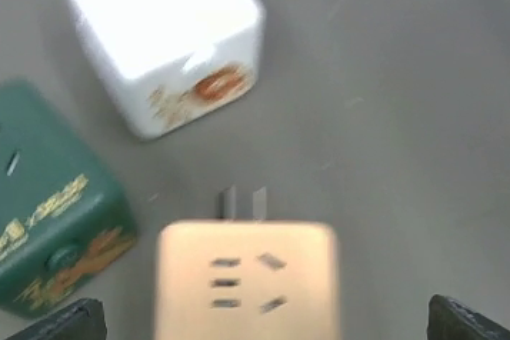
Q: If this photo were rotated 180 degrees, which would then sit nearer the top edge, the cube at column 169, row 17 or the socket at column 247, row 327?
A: The socket.
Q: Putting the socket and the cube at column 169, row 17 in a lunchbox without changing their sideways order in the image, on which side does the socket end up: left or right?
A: Right.
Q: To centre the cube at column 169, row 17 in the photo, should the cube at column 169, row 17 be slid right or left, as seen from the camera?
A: Right.
